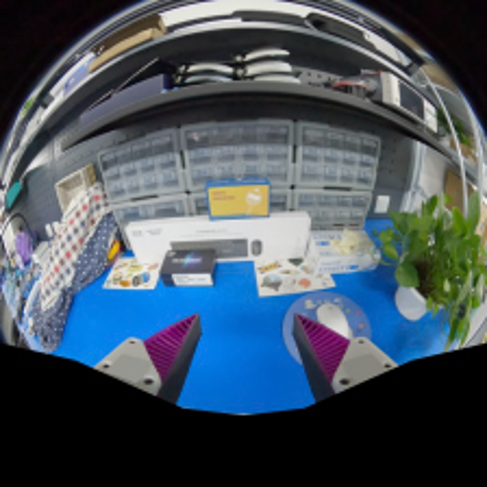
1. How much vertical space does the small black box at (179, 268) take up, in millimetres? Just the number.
54
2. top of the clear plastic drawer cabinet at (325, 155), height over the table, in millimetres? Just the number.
363
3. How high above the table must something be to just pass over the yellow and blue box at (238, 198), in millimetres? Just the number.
232
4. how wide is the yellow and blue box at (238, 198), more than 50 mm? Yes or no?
Yes.
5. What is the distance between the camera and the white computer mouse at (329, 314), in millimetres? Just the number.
378
